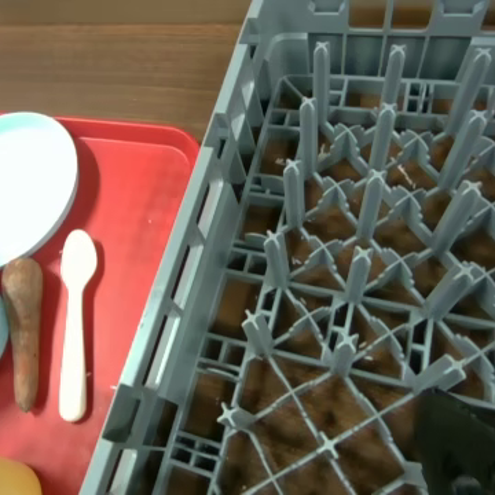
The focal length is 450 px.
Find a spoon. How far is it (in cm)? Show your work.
Pixel: (79, 260)
Edges: (77, 420), (79, 230)
Size in the image = sqrt((79 - 77)**2 + (420 - 230)**2) = 190 px
Actual size ~ 15.9 cm
Distance from the camera = focal length * actual size / size in the image = 450 * 15.9 / 190 = 37.7 cm
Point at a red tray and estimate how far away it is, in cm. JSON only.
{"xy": [138, 157], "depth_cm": 43.3}
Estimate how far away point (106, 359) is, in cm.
35.3
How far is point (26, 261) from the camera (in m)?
0.38
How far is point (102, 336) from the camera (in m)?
0.36
